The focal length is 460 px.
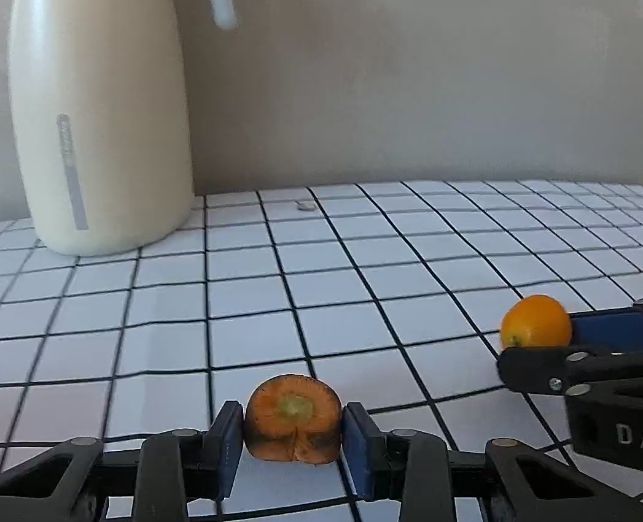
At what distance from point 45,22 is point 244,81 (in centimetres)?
19.3

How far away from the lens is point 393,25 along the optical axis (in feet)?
1.29

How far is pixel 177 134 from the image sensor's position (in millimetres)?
315

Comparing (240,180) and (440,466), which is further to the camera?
(240,180)

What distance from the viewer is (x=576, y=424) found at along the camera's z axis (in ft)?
0.36

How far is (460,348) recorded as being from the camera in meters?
0.23

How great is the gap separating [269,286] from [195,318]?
2.01 inches

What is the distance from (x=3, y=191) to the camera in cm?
37.0

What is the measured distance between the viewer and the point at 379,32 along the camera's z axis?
39.4 centimetres

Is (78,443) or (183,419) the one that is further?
(183,419)

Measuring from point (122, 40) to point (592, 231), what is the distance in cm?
41.3

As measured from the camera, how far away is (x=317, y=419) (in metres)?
0.14

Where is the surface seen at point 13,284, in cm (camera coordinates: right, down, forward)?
(-21.6, 1.2, 27.1)

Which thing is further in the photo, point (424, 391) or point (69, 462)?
point (424, 391)

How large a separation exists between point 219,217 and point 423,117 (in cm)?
23.0

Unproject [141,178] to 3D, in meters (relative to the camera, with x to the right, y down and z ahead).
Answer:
(-0.122, -0.059, 0.295)

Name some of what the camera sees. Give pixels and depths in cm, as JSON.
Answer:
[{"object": "carrot stub", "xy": [293, 427], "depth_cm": 14.0}]

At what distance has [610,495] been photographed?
0.06 meters
